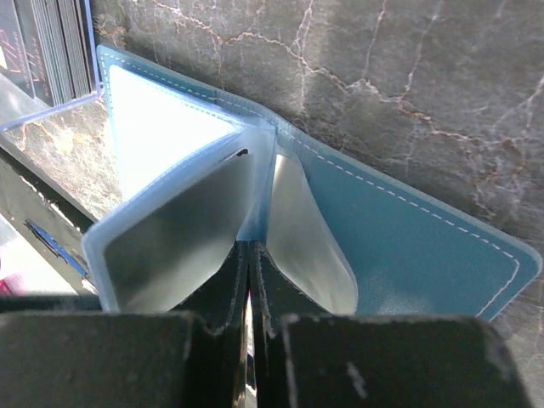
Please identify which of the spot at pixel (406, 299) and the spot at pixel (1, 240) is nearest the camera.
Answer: The spot at pixel (406, 299) is closest.
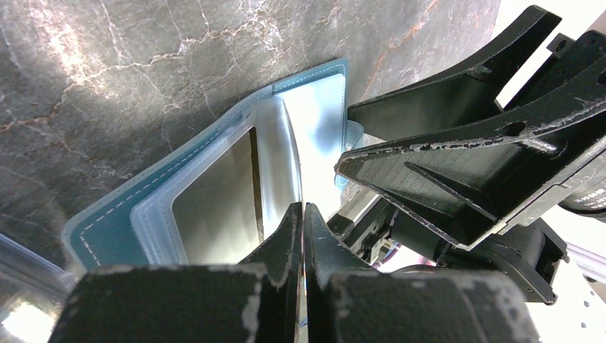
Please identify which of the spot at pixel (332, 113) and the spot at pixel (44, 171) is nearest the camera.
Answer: The spot at pixel (44, 171) is closest.
